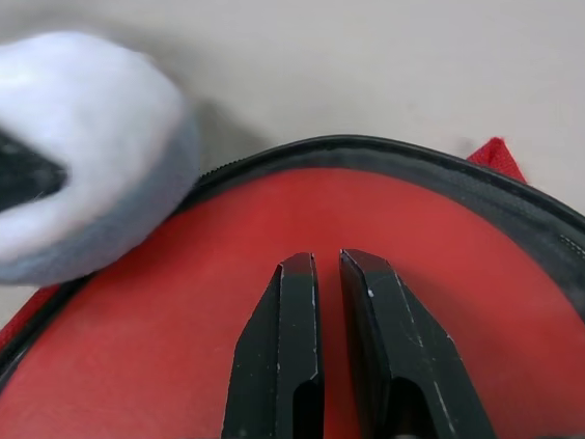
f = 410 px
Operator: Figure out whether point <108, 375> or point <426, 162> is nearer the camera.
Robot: point <108, 375>
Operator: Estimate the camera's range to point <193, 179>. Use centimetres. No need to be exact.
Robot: 12
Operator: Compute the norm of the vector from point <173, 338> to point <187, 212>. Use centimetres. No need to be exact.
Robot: 4
